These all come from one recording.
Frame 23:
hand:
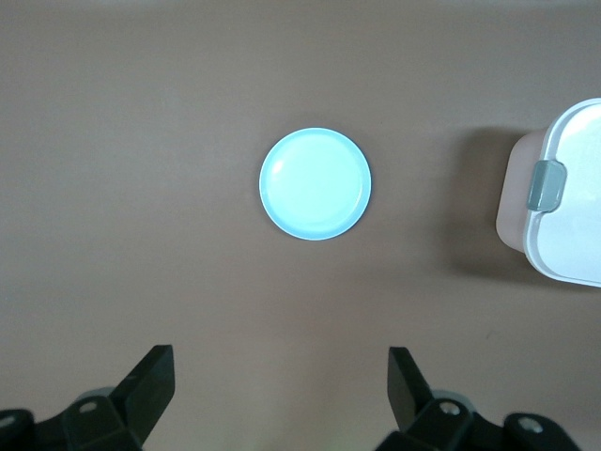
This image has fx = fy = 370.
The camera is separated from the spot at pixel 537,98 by 23.5 inches.
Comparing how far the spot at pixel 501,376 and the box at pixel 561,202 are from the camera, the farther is the spot at pixel 501,376.
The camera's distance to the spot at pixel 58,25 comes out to 23.6 inches.
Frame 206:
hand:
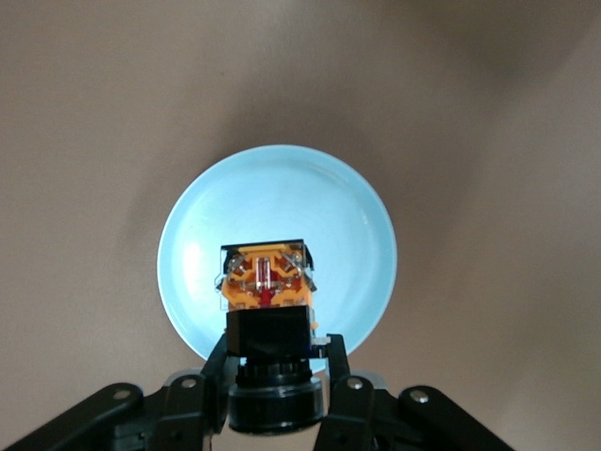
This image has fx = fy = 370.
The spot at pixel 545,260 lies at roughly 13.9 inches from the camera.
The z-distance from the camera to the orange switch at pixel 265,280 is 5.6 inches.
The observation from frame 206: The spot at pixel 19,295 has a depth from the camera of 10.4 inches.
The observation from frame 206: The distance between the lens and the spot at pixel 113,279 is 10.8 inches.
